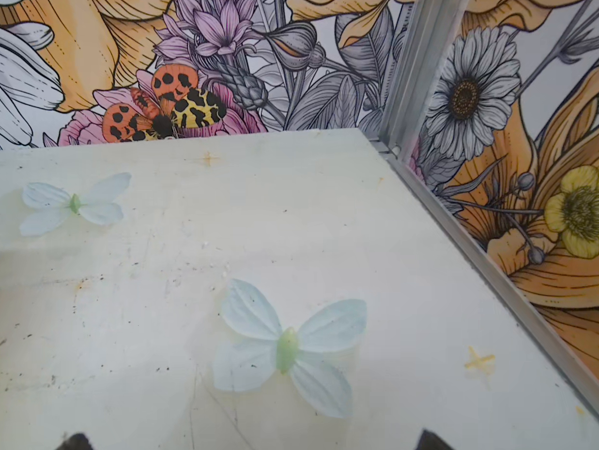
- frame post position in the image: [420, 48]
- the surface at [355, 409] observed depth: 7.3 inches
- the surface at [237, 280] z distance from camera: 9.6 inches
